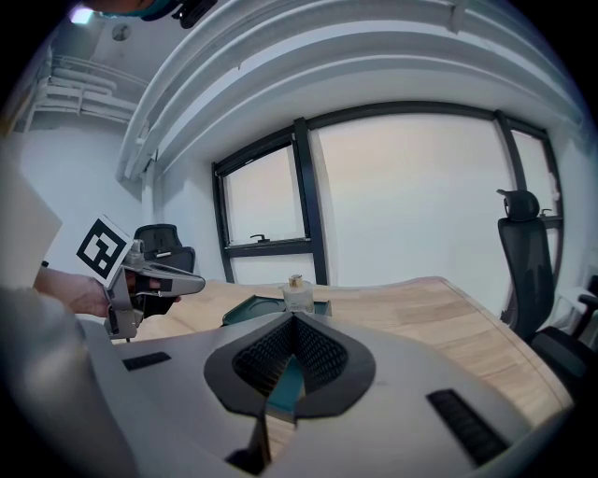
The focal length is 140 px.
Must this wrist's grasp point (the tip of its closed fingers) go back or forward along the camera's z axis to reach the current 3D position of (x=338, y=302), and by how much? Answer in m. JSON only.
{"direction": "forward", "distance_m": 0.344}

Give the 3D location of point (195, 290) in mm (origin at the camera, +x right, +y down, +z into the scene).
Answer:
(-158, 78, 186)

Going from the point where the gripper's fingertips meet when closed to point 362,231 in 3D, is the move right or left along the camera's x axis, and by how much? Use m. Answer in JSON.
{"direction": "right", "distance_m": 0.410}

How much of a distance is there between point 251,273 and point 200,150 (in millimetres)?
1136

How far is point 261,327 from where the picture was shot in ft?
0.274

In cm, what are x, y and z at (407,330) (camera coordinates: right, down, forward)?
(26.2, 21.1, 25.1)

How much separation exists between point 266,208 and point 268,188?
0.155 metres

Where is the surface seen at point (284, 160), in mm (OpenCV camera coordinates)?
(-91, -582, 930)

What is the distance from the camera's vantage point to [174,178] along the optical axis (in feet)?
3.449

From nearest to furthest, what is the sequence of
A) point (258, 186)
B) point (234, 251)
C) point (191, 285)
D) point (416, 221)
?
1. point (191, 285)
2. point (416, 221)
3. point (258, 186)
4. point (234, 251)

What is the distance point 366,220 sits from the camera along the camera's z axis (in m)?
0.814

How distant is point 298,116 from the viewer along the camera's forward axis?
2.481 feet

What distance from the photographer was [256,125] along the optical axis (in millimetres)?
800

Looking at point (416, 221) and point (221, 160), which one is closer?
point (416, 221)

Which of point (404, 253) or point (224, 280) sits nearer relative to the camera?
point (404, 253)

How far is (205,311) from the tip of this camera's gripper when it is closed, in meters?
0.553

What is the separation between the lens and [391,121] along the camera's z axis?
0.652 m

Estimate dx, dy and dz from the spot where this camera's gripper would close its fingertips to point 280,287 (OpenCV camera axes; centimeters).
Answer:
(-7.2, 16.9, 55.2)

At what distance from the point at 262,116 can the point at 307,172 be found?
48.9 centimetres

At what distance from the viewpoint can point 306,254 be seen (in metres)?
0.946

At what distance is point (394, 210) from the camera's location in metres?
0.744

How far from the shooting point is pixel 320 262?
86.5cm

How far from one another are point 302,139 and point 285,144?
0.142 metres

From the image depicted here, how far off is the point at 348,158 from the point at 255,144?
72.0 centimetres

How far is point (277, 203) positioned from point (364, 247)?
67.7 centimetres

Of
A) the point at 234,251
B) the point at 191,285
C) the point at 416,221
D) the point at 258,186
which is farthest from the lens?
the point at 234,251

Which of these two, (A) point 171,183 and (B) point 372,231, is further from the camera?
(A) point 171,183
